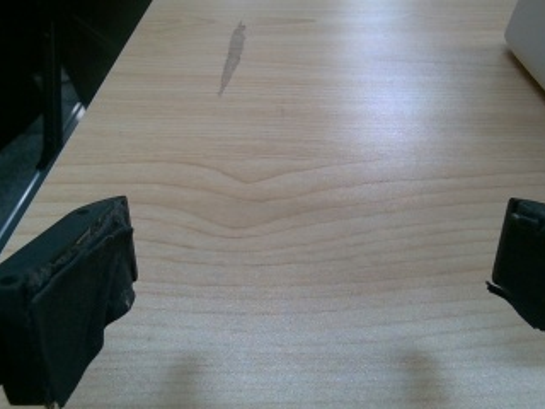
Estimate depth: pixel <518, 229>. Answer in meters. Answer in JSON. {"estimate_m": 0.082}
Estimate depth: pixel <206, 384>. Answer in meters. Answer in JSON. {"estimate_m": 0.108}
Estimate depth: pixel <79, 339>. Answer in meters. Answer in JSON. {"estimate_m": 0.068}
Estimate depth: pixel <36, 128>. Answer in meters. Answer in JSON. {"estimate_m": 1.201}
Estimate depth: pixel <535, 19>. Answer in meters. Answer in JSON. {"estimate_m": 0.205}
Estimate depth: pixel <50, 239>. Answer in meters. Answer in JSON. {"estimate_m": 0.068}
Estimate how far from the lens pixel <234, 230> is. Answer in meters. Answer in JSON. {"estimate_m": 0.145}
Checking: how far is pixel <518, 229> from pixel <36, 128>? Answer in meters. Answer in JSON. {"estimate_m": 1.411}
